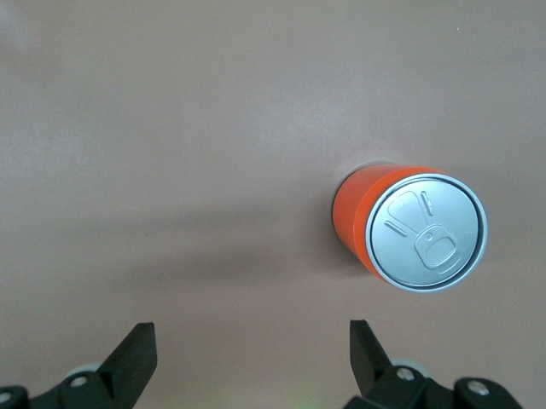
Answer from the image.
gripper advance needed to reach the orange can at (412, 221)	11 inches.
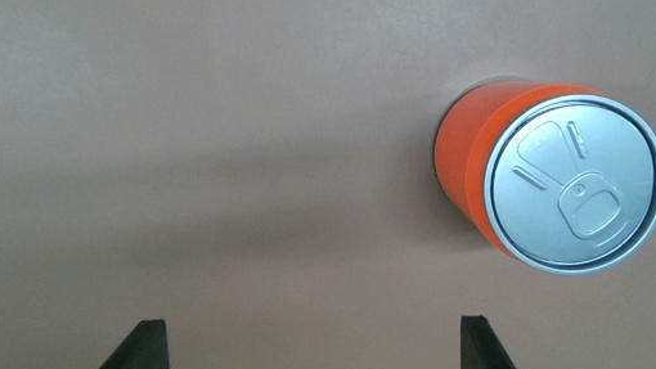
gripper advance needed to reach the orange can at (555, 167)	11 inches.
